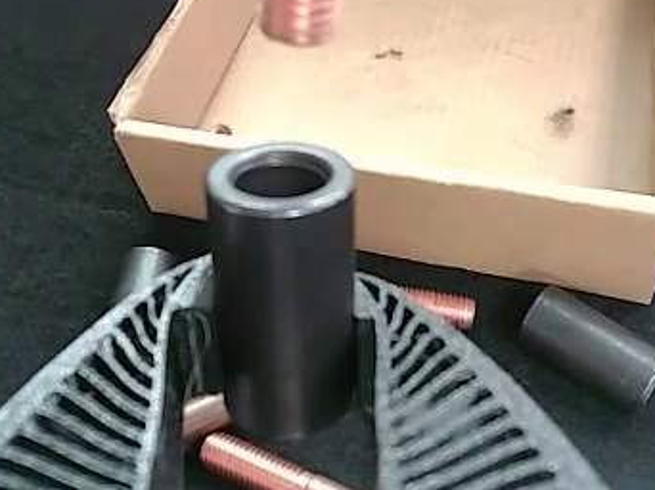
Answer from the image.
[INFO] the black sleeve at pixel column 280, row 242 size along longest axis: 1.7in
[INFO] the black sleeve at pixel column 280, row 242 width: 0.8in
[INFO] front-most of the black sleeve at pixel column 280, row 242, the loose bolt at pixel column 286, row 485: The black sleeve
